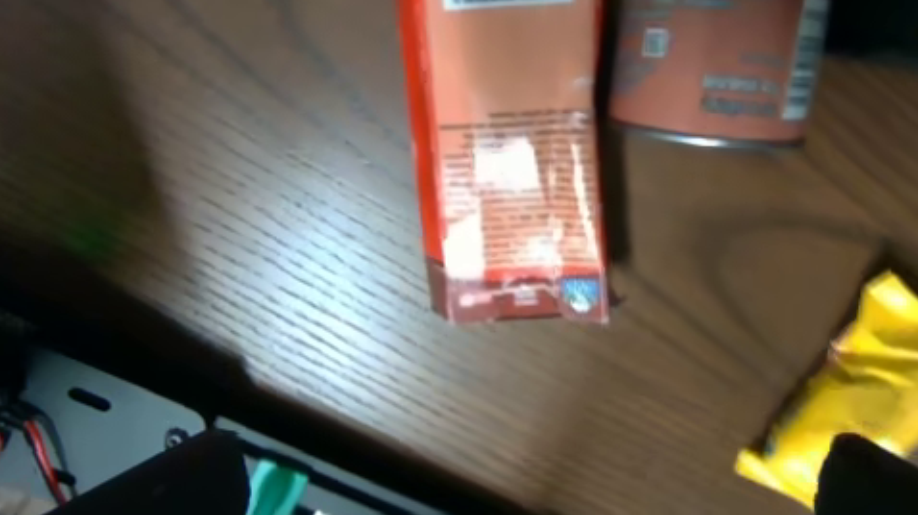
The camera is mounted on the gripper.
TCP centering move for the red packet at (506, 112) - left by 1 cm; up by 2 cm
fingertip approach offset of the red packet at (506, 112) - 13 cm
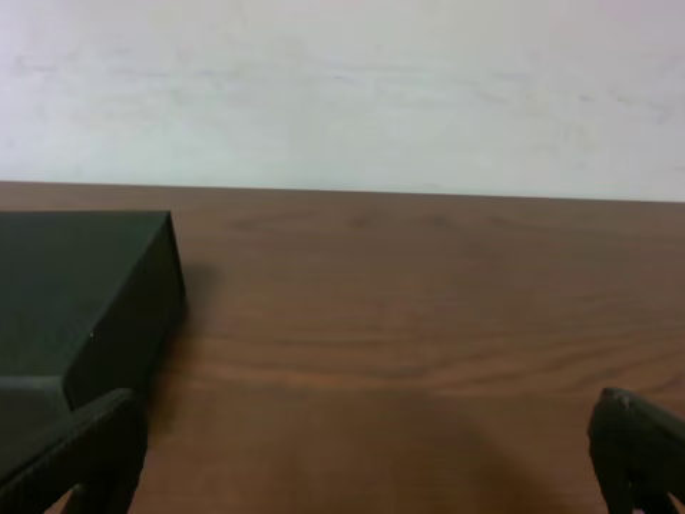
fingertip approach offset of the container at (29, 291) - 17 cm
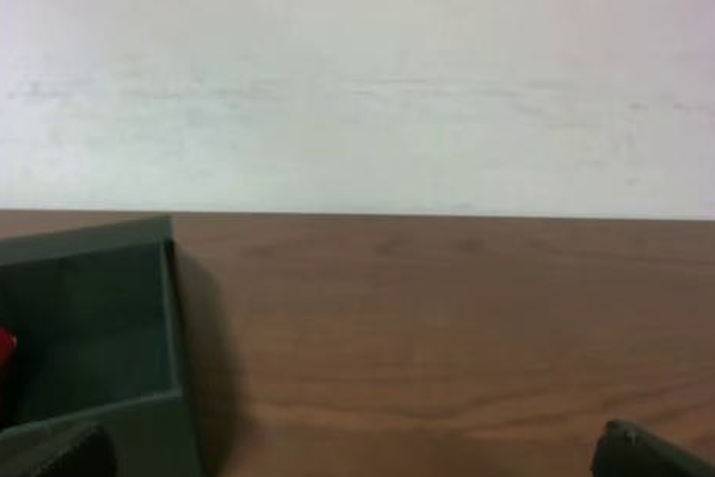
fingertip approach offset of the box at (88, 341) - 25 cm
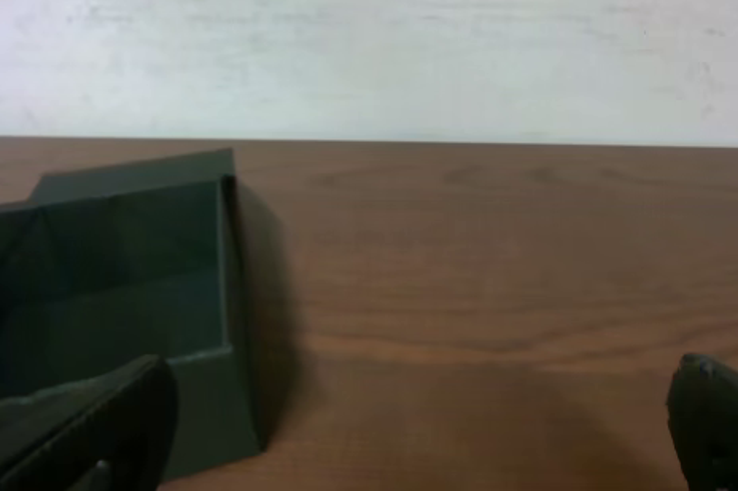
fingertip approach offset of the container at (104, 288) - 25 cm
